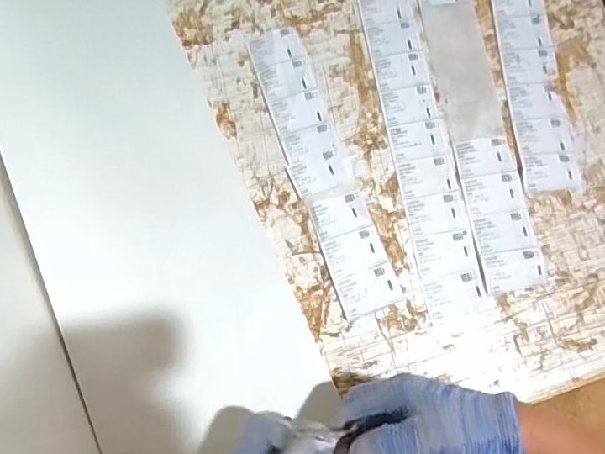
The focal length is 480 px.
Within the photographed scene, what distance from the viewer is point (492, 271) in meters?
0.48

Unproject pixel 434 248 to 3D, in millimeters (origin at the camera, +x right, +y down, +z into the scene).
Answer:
(134, 22, 491)

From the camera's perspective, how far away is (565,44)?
1.768ft

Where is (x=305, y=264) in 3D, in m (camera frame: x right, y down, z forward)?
(0.003, 0.038, 0.489)

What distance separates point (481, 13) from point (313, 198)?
0.961ft

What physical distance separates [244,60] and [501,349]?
40.8cm

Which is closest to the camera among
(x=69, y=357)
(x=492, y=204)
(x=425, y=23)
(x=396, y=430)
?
(x=396, y=430)

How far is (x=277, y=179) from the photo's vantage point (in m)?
0.51

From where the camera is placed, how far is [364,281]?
0.48 metres

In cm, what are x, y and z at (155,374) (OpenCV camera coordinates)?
(-13.8, 13.8, 44.9)

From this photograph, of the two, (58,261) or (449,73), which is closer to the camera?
(58,261)

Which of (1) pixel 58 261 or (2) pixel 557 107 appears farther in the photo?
(2) pixel 557 107

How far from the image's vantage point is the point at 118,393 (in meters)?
0.44

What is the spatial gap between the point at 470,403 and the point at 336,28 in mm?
422

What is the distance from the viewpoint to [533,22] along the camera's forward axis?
54.5 cm

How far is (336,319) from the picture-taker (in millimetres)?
477

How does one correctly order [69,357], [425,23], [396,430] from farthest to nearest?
[425,23] → [69,357] → [396,430]

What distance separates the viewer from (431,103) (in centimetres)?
52.7

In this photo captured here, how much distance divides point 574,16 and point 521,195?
0.23m

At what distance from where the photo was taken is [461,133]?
51.8 centimetres

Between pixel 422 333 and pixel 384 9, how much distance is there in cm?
36.6

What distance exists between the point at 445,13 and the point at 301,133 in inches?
8.79
